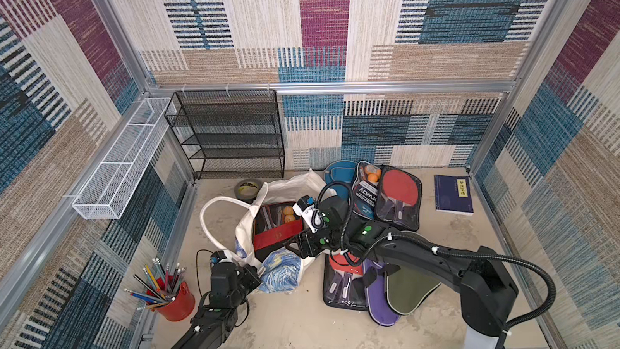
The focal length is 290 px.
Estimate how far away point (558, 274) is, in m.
0.83
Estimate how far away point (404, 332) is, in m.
0.84
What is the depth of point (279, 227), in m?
1.01
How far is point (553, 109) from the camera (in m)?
0.83
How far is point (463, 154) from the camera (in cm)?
121.6
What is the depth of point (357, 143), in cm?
117.1
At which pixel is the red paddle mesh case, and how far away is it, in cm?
(399, 199), 107.1 cm
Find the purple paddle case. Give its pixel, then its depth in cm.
(381, 313), 83.3 cm
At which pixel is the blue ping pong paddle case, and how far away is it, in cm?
(340, 175), 115.1 cm
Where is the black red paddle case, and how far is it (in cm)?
(274, 223), 102.9 cm
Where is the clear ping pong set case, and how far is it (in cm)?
(368, 181), 112.3 cm
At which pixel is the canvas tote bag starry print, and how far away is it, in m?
(285, 272), 0.844 m
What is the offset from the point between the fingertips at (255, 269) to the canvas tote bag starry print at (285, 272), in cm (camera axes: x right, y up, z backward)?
9.9, 0.6, 5.9
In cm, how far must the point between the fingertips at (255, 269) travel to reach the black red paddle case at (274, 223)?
18.4
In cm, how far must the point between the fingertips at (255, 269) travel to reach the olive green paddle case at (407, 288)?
45.6
